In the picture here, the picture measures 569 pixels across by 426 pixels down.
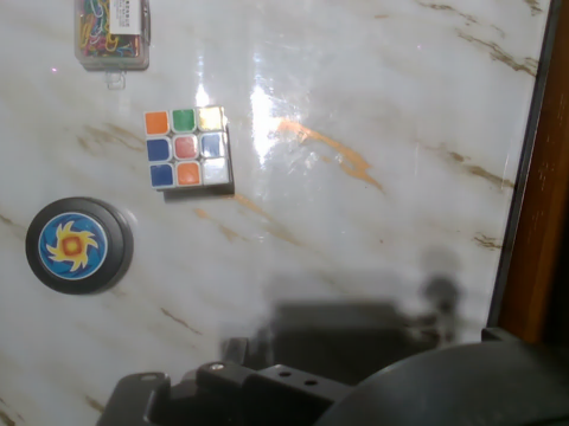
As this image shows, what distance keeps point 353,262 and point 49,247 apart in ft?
0.764

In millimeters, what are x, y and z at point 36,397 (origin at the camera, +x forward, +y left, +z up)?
(427, 200, -148)

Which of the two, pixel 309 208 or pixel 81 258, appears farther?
pixel 309 208

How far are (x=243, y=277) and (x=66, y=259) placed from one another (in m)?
0.134

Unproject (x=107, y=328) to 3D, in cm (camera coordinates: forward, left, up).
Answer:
(42.6, 14.2, -9.3)

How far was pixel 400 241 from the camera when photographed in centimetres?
43.1

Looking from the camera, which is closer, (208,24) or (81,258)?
(81,258)

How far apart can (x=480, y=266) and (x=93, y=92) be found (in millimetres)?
337

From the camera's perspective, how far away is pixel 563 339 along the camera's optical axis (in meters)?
0.414

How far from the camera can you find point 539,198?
1.365ft

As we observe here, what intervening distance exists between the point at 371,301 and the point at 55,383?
26.3cm

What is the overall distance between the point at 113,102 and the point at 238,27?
0.115 metres

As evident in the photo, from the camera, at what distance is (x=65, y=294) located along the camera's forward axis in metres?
0.424

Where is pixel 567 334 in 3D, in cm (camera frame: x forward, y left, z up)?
(41.4, -21.4, -9.2)

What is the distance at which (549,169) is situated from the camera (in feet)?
1.361

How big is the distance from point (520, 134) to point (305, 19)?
19.3 centimetres

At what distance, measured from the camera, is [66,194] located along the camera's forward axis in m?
0.422

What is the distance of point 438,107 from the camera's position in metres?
0.429

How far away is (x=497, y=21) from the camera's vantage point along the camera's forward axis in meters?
0.428

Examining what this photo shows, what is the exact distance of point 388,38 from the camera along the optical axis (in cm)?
42.6
